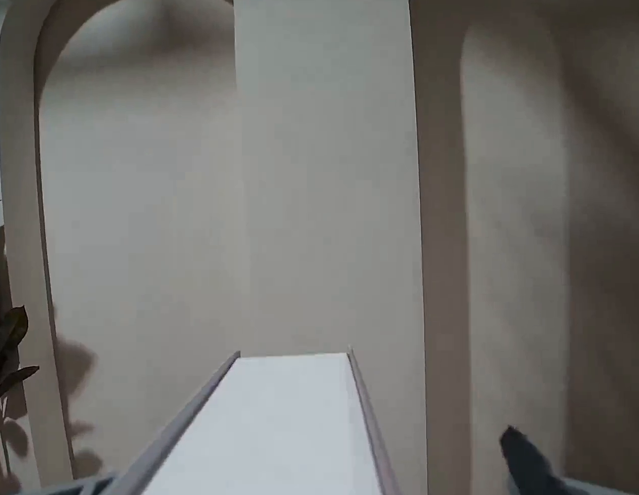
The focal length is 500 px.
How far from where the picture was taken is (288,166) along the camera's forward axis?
142.4 cm

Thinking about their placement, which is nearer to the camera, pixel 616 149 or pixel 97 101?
pixel 616 149

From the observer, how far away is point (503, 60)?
1.55 meters

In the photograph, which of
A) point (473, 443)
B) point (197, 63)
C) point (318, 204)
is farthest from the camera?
point (197, 63)

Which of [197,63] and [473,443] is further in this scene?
[197,63]

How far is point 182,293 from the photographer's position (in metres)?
1.66

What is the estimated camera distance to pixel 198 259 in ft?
5.41

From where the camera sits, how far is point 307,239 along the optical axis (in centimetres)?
141.1

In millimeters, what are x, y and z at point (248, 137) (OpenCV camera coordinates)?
(-200, -312, 1442)

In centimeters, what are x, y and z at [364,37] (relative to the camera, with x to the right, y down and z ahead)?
(12.2, -58.1, 140.7)

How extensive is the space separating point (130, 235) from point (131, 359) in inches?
16.82

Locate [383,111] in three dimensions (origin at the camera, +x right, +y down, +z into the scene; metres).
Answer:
(0.173, -0.374, 1.394)

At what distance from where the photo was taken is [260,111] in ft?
4.72

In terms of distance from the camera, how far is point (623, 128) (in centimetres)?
148.8

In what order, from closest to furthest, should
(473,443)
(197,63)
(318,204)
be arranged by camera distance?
(318,204), (473,443), (197,63)

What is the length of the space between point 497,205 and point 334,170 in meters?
0.53

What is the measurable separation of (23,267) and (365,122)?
46.96 inches

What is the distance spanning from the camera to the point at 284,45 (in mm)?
1437

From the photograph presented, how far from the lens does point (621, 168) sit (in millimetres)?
1485

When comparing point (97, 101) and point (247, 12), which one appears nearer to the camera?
point (247, 12)

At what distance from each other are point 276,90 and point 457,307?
2.768 feet

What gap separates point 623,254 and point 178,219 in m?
1.43

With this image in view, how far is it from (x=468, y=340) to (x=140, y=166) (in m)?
1.22
